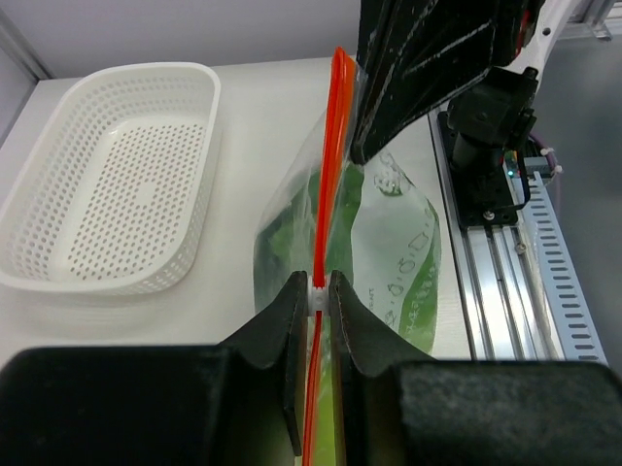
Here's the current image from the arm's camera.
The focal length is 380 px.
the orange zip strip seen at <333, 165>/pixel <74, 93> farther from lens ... Pixel <74, 93>
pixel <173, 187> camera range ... 21 inches
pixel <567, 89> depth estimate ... 22 inches
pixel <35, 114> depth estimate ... 26 inches
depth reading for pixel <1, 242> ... 17 inches
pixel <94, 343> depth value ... 17 inches
